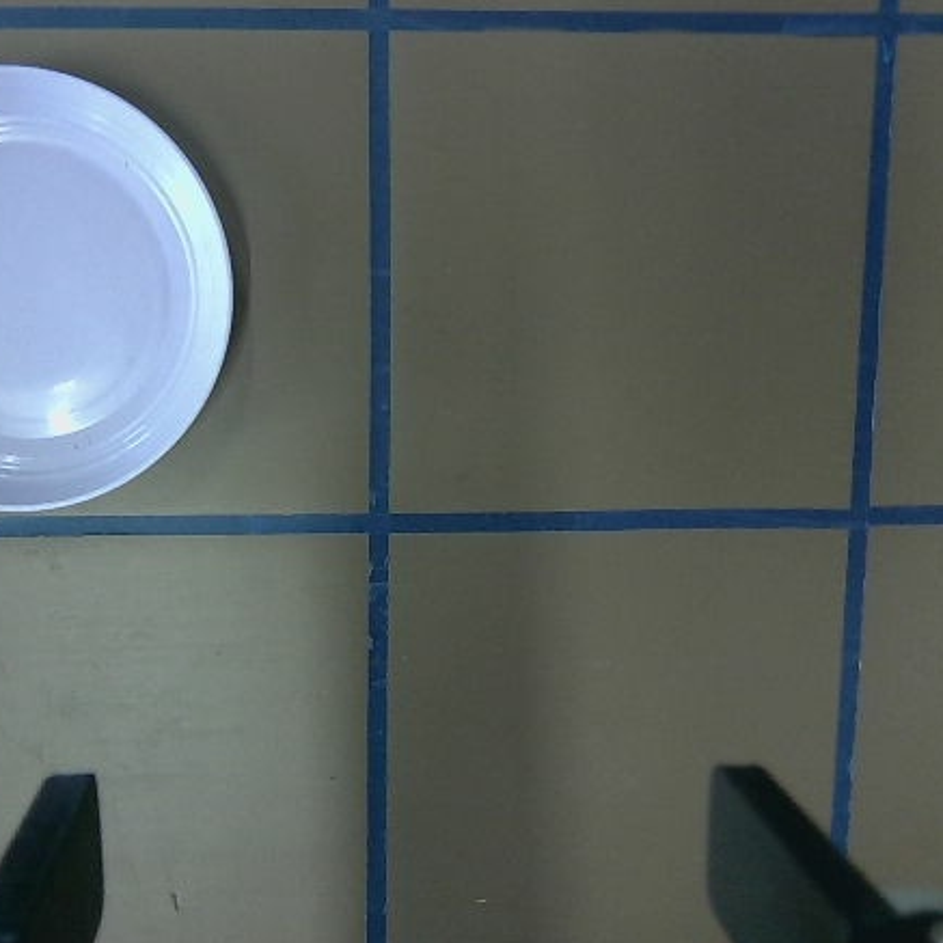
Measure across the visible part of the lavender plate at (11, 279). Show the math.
Actual size: about 19.9 cm
Opposite edges: (10, 65), (10, 510)
Size in the image = 510 - 65 = 445 px
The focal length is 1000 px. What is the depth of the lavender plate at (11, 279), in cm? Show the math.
Distance from the camera = focal length * actual size / size in the image = 1000 * 19.9 / 445 = 44.7 cm
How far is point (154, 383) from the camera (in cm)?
47.4
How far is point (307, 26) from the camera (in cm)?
46.7
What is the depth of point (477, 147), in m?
0.474
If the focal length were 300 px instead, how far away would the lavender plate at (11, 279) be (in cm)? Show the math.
Distance from the camera = focal length * actual size / size in the image = 300 * 19.9 / 445 = 13.4 cm
